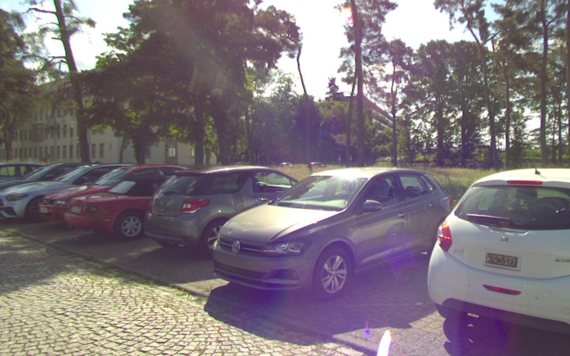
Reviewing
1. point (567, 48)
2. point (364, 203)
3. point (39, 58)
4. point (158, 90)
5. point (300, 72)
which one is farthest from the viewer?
point (300, 72)

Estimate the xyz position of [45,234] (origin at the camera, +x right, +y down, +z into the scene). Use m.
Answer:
(-5.03, 1.15, 10.60)

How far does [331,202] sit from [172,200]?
8.25 ft

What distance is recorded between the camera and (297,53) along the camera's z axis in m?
50.9

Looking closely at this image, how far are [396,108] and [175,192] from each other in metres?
50.0

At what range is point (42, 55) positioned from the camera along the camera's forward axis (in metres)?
35.1

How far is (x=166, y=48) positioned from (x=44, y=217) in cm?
1290

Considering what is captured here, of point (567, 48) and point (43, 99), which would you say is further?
point (43, 99)

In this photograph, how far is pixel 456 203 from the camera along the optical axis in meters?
4.27

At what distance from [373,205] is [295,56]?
50.9 metres

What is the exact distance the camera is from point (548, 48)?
38.5 m

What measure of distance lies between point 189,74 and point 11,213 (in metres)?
9.90

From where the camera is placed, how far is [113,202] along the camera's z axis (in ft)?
30.9

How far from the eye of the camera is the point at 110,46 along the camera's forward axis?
44410 mm

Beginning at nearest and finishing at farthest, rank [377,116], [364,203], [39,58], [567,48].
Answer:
[364,203] → [567,48] → [39,58] → [377,116]

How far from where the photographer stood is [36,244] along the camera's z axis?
9.57 m

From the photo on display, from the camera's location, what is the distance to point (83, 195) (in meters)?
9.95

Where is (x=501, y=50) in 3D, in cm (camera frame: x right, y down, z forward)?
(2296, -1319, 4678)

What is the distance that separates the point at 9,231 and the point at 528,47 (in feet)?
134

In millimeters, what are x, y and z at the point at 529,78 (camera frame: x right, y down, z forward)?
(29165, -11566, 52456)

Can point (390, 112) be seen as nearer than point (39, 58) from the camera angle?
No

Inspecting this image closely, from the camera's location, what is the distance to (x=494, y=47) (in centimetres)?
4703

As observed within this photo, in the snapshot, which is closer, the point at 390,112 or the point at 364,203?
the point at 364,203
